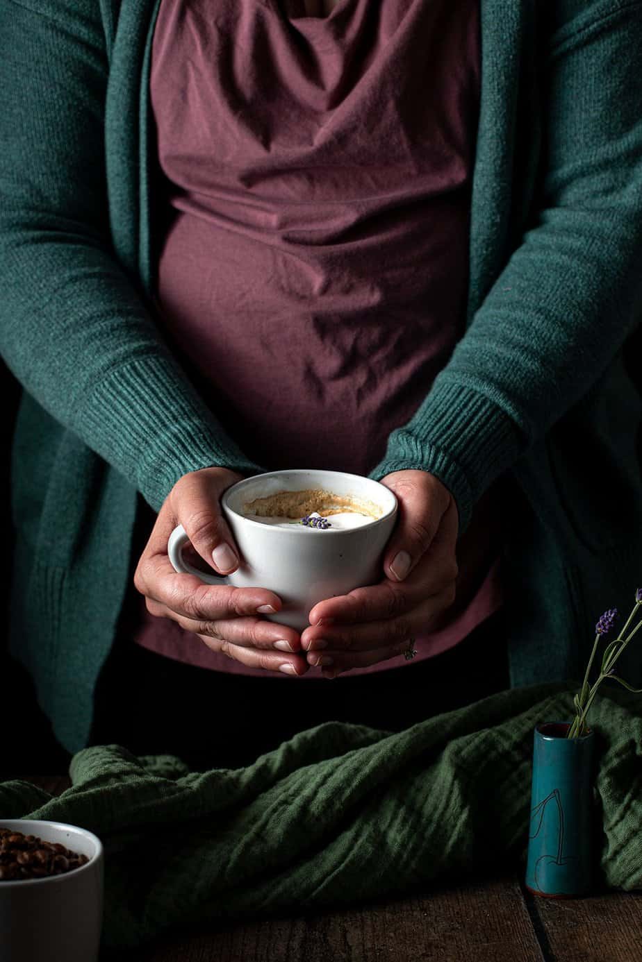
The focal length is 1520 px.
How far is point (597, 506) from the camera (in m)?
1.24
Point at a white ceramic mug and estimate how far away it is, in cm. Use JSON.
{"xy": [300, 545], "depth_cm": 88.8}
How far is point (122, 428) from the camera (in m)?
1.08
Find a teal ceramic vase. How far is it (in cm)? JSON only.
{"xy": [560, 814], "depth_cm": 92.5}
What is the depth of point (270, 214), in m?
1.12
